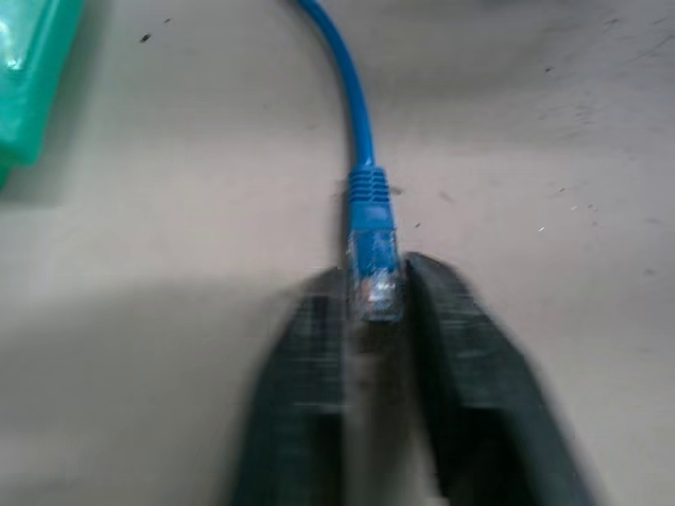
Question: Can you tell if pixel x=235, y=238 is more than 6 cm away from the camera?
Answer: yes

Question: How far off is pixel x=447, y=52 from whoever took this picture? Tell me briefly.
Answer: I'd estimate 13.3 cm.

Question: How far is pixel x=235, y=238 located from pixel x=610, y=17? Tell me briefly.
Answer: Best guess: 14.5 cm.

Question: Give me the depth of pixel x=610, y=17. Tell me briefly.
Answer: Approximately 14.1 cm.

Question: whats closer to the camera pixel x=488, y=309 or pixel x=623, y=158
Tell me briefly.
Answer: Pixel x=488, y=309, by the look of it.

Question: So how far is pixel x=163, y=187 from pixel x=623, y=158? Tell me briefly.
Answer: Roughly 13.1 cm in a straight line.

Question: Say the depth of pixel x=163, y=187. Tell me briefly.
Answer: Pixel x=163, y=187 sits about 11.2 cm away.

